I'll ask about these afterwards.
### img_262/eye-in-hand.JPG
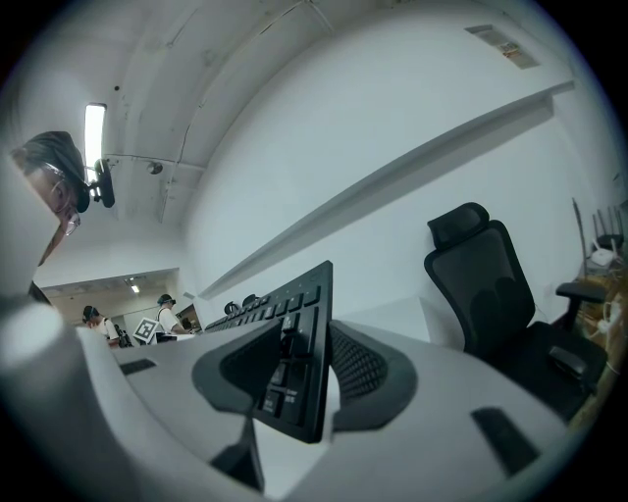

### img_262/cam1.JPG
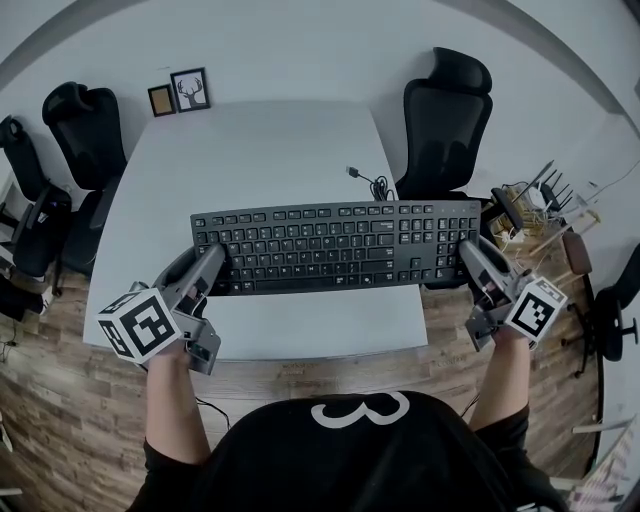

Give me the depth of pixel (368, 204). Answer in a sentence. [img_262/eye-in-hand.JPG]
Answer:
Relative to the camera, pixel (368, 204) sits at a depth of 835 mm.
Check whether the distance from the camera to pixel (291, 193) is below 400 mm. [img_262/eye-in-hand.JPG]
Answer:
No.
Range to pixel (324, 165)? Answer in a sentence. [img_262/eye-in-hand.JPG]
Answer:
The distance from the camera to pixel (324, 165) comes out to 798 mm.
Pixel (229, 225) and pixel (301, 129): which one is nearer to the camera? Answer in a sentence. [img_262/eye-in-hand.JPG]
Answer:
In the depth comparison of pixel (229, 225) and pixel (301, 129), the closer one is pixel (301, 129).
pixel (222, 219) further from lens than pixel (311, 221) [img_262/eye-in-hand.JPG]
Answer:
Yes.
